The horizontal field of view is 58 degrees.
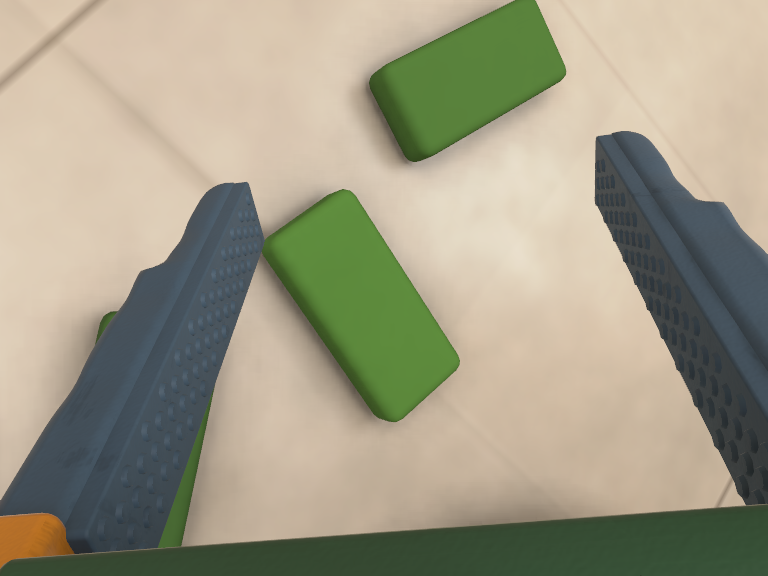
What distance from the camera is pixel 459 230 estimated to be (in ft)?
1.617

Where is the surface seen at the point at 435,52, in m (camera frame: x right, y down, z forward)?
(0.033, -0.152, 0.451)

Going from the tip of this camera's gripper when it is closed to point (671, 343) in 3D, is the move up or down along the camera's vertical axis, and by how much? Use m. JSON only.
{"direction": "down", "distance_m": 0.032}

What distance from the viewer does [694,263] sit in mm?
110

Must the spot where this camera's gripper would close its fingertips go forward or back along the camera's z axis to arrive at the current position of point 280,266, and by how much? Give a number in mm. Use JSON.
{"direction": "forward", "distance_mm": 243}

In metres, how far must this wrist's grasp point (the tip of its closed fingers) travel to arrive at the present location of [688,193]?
0.061

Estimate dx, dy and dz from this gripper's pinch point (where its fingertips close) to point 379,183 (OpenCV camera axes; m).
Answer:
(-0.012, -0.047, 0.300)

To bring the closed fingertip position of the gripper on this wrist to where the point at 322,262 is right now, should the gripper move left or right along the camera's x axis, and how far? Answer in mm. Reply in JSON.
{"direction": "left", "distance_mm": 45}

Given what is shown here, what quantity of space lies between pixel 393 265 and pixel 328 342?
0.062 meters

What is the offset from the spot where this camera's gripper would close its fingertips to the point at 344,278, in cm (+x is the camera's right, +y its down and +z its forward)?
(-3.3, 1.7, 25.3)

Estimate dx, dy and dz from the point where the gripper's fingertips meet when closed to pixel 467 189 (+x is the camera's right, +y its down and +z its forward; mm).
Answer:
(50, -47, 330)

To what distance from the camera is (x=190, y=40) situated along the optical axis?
0.415 meters

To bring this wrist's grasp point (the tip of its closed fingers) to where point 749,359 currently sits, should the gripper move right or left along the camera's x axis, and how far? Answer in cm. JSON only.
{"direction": "right", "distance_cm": 3.8}

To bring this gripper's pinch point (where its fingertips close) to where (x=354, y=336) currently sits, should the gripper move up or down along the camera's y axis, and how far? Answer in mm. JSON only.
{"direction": "down", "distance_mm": 52}

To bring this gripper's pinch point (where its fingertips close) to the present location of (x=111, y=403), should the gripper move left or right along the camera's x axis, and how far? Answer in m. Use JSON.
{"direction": "left", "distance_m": 0.048}

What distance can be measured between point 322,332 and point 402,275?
61 mm

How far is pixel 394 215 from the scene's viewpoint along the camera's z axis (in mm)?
471

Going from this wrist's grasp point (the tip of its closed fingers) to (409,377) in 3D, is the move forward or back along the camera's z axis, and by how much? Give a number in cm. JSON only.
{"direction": "forward", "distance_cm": 27.0}

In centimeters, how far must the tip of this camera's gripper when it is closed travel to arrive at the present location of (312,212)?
25.5

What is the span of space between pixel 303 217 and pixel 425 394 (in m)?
0.135
